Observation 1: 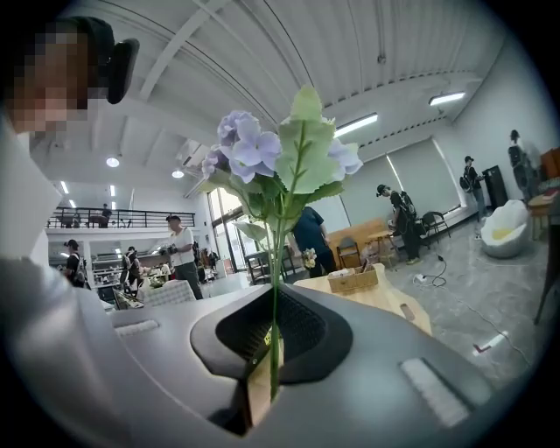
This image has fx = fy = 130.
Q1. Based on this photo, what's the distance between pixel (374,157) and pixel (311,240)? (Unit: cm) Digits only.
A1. 318

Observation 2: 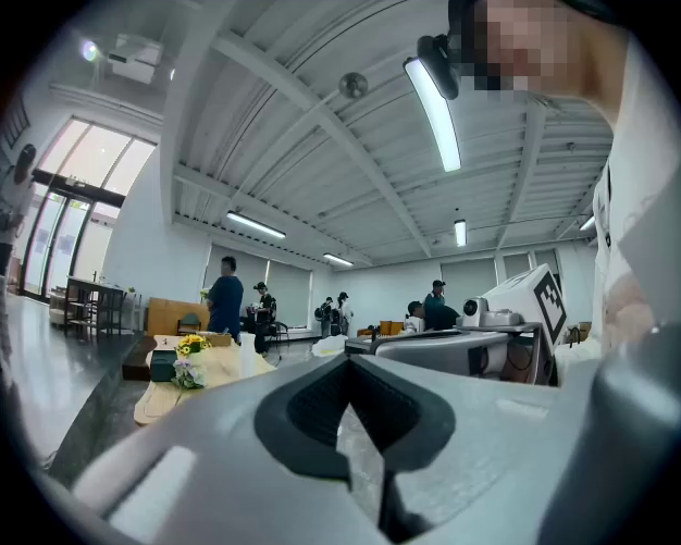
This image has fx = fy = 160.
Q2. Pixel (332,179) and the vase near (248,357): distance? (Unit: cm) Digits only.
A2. 229

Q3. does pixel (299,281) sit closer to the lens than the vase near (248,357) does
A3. no

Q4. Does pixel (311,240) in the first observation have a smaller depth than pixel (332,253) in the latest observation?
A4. yes

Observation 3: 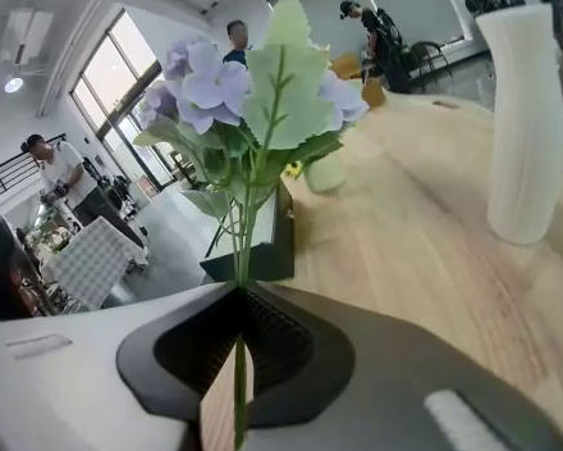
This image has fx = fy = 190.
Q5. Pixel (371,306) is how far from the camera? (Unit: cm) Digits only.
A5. 23

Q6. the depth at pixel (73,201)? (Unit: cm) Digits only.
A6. 123

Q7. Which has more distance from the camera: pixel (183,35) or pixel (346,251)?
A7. pixel (183,35)

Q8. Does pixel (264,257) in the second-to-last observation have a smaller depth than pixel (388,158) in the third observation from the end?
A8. no

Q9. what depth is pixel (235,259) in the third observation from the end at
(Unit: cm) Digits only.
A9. 586

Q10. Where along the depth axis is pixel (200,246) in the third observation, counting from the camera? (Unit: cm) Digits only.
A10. 168

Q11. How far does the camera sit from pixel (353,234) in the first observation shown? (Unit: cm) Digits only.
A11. 312

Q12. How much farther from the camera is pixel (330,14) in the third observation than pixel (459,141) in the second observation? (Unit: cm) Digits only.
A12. 90

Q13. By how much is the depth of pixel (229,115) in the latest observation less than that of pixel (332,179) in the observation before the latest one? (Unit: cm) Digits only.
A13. 205

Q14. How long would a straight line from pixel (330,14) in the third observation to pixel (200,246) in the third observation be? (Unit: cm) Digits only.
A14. 418

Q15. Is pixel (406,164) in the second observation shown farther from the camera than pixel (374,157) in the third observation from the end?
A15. no

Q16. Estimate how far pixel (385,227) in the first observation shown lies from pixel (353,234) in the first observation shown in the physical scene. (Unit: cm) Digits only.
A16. 84

